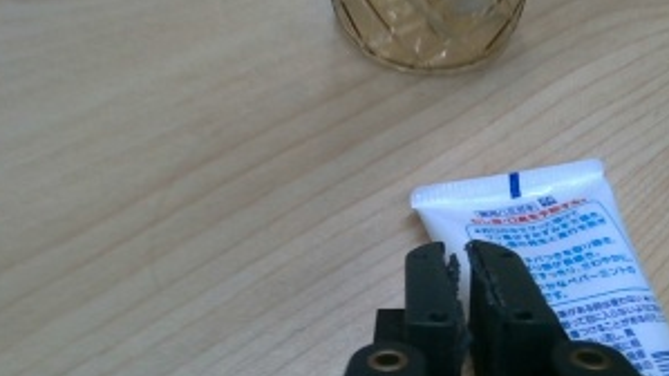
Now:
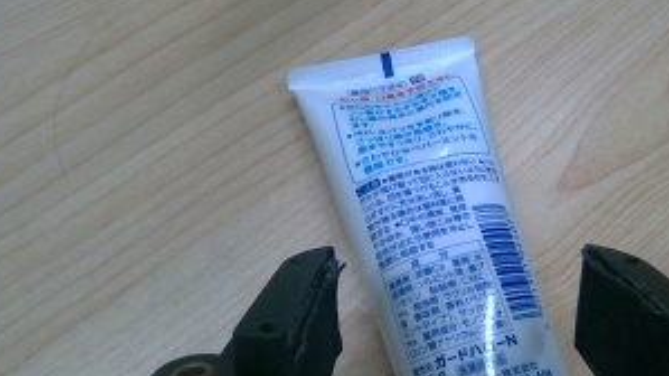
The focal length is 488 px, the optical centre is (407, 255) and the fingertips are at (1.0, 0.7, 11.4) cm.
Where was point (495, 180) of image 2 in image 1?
[663, 320]
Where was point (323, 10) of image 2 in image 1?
[437, 126]
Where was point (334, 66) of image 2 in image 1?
[461, 185]
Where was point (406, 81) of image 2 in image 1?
[535, 203]
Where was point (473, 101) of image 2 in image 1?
[619, 229]
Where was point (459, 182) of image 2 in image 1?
[630, 323]
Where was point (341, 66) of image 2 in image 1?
[468, 185]
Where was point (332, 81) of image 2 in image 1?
[458, 201]
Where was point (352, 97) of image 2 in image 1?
[483, 219]
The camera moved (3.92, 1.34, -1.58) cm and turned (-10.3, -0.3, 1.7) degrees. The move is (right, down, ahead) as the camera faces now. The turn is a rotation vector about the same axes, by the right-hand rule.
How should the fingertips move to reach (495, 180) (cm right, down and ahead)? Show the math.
Same point in image 1: (663, 320)
Lens distortion: small
Without the rotation = (663, 320) rotated by (10.3, 0.3, -1.7) degrees = (665, 224)
Shift in x = 665 - 495 = 170 px
Pixels from centre = 665 - 407 = 258 px
Depth = (focal length * move right - pixels from centre * move ahead) / shift = (488 * 3.92 - 258 * (-1.58)) / 170 = (1912.96 - (-407.64)) / 170 = 2320.6 / 170 = 13.7 cm
Right of the camera = (x - centre x) * depth / focal length = (495 - 407) * 13.7 / 488 = 2.5 cm
Down from the camera = (y - centre y) * depth / focal length = (180 - 255) * 13.7 / 488 = -2.1 cm
From the fingertips = (right, down, depth) - fingertips = (2.5, -2.1, 13.7) - (1.0, 0.7, 11.4) = (1.5, -2.8, 2.3) cm
Would closing now pinch that exact spot? no
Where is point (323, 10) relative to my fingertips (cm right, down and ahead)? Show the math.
Same point in image 1: (437, 126)
Lens distortion: small
Without the rotation = (437, 126) rotated by (10.3, 0.3, -1.7) degrees = (436, 25)
Shift in x = 436 - 323 = 113 px
Pixels from centre = 436 - 407 = 29 px
Depth = (focal length * move right - pixels from centre * move ahead) / shift = (488 * 3.92 - 29 * (-1.58)) / 113 = (1912.96 - (-45.82)) / 113 = 1958.78 / 113 = 17.3 cm
Right of the camera = (x - centre x) * depth / focal length = (323 - 407) * 17.3 / 488 = -3.0 cm
Down from the camera = (y - centre y) * depth / focal length = (10 - 255) * 17.3 / 488 = -8.7 cm
From the fingertips = (right, down, depth) - fingertips = (-3.0, -8.7, 17.3) - (1.0, 0.7, 11.4) = (-4.0, -9.4, 5.9) cm
Would closing now pinch that exact spot? no
